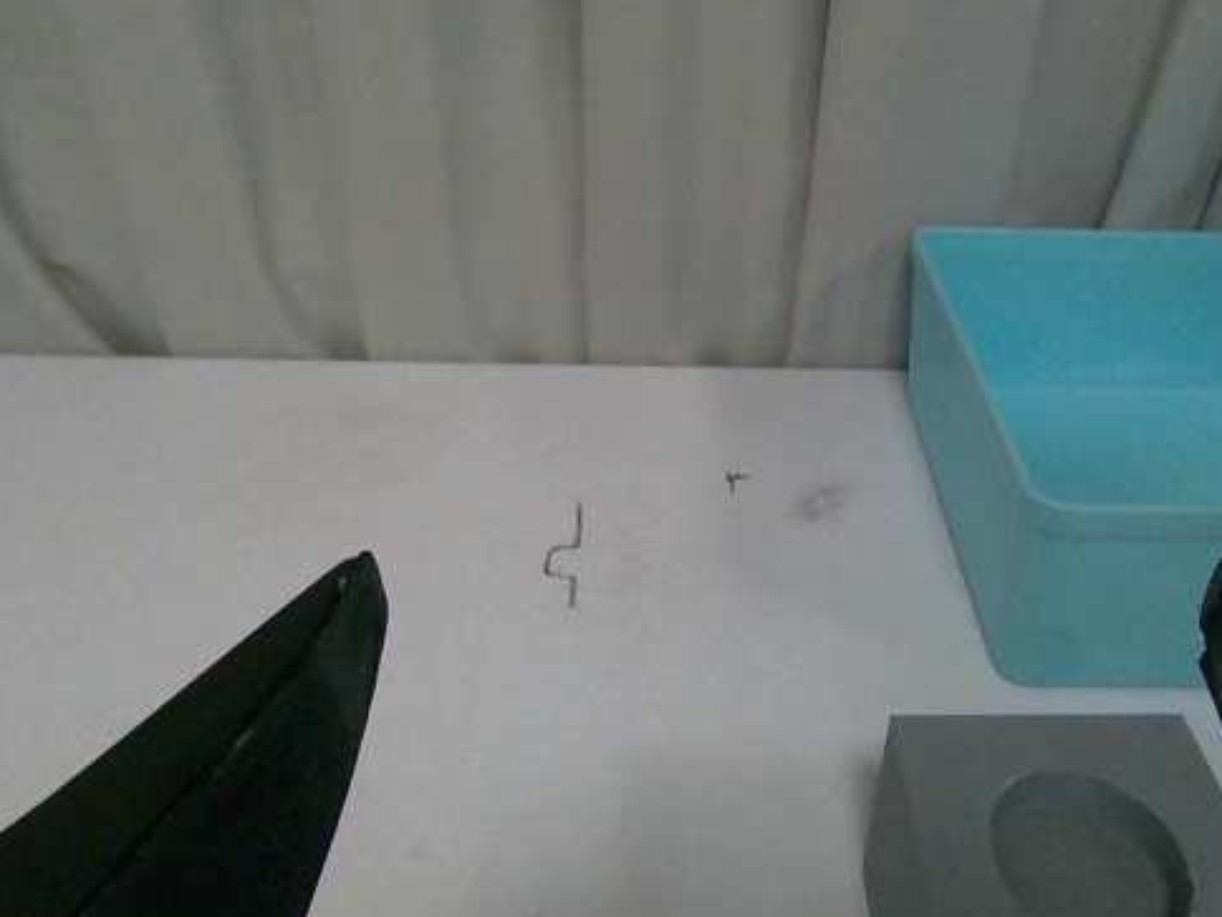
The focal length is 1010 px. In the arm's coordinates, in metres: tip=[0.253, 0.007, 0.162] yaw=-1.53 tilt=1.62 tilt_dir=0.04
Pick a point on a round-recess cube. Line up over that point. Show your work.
Round-recess cube: at (1064, 847)
Spot straight below the gripper: below the picture
Error right in the picture ≈ 0.105 m
Error up in the picture ≈ 0.104 m
Picture right, in the arm's axes = (cos(yaw), sin(yaw)) = (cos(-1.53), sin(-1.53)) = (0.041, -0.999)
Picture up, in the arm's axes = (-sin(yaw), cos(yaw)) = (0.999, 0.041)
Move = error right × picture right + error up × picture up = 0.105 × (0.041, -0.999) + 0.104 × (0.999, 0.041) = (0.108, -0.101) m
Target = tip + move = (0.253, 0.007) + (0.108, -0.101) = (0.361, -0.094) m
Length of the move = √(0.108² + (-0.101)²) = 0.148 m
Lined up to begin with (within 0.02 m)? 0.148 ≥ 0.02, so no
